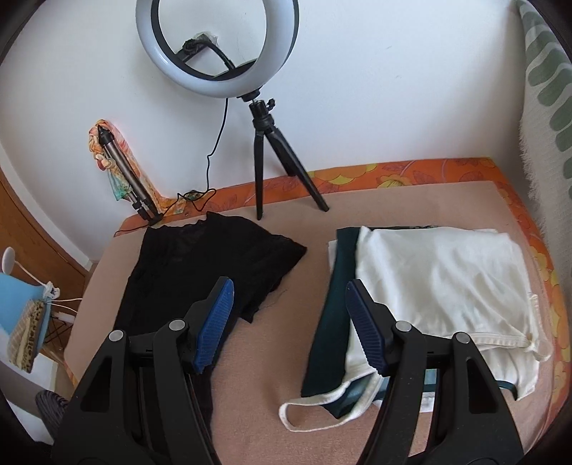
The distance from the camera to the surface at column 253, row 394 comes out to 0.200 metres.
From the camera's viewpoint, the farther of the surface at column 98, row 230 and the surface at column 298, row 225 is the surface at column 98, row 230.
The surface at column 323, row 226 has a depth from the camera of 0.349 metres.
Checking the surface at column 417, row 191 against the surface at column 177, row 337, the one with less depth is the surface at column 177, row 337.
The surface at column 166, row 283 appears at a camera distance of 0.354 metres.
